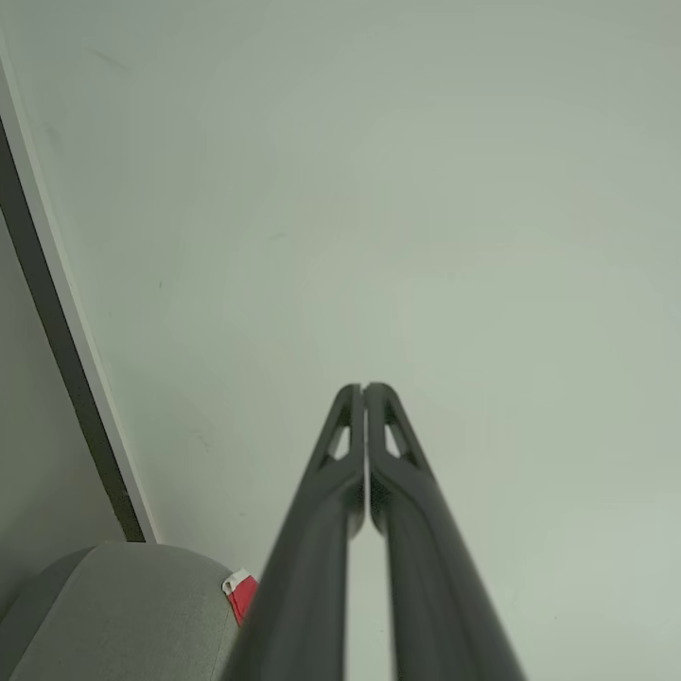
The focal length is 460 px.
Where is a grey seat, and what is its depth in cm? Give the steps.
Position in the image: (120, 618)
Endpoints: (8, 612), (231, 612)
Size in the image = 231 − 8 = 223 px
Physical size ≈ 29.5 cm
Depth = focal length × physical size / size in the image = 460 × 29.5 / 223 = 60.9 cm
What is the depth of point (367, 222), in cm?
61.2
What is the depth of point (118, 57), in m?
0.520
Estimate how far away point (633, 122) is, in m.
0.541
